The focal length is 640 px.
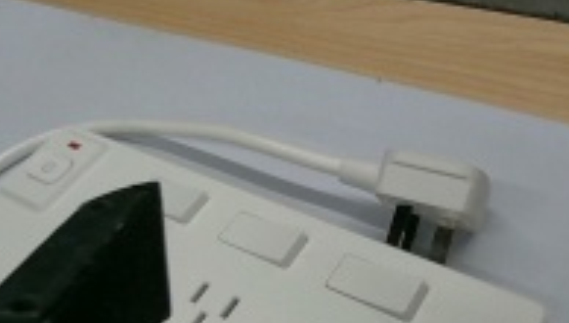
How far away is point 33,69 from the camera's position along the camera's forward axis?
37.6cm

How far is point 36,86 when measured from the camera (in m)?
0.36

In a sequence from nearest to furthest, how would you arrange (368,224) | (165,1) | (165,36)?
(368,224) < (165,36) < (165,1)

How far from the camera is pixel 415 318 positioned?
180 millimetres

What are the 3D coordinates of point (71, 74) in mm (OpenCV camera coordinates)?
(-116, -48, 364)

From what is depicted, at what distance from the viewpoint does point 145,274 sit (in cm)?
9.2

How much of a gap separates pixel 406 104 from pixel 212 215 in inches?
4.25

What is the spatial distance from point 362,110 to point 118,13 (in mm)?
227

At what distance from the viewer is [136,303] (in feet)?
0.29

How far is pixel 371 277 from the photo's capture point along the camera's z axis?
0.19 metres

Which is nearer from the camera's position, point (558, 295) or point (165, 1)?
point (558, 295)

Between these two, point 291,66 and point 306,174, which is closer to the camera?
point 306,174

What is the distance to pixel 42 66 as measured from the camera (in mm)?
377

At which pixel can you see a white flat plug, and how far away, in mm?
(429,186), 205 mm

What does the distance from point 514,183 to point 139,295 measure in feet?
0.61

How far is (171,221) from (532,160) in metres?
0.14

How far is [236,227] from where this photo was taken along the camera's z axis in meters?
0.22

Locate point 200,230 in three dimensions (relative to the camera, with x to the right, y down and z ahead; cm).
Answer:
(-2.8, 2.4, 22.4)
